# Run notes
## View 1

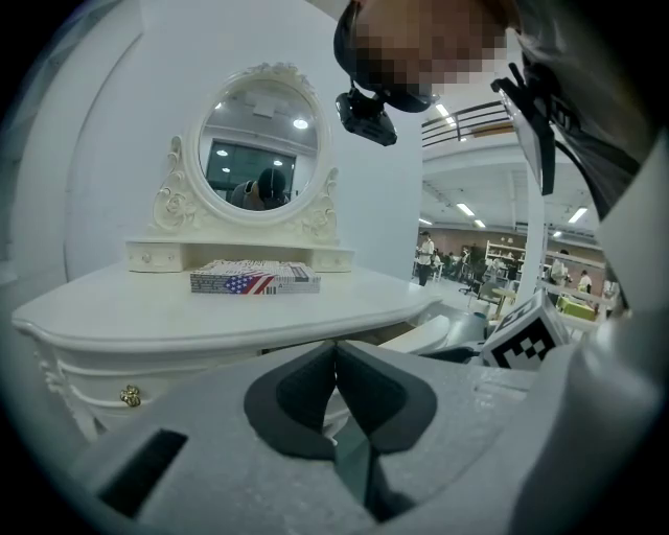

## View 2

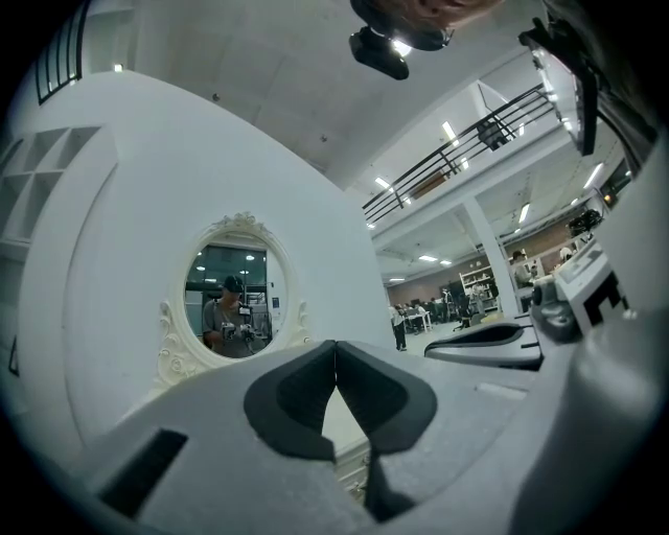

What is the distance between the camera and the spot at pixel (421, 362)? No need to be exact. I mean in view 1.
69 millimeters
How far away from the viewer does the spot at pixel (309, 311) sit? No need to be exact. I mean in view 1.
243 millimeters
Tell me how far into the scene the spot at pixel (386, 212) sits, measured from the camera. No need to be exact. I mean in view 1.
831 millimeters
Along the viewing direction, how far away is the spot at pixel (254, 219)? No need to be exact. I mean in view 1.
484 millimeters
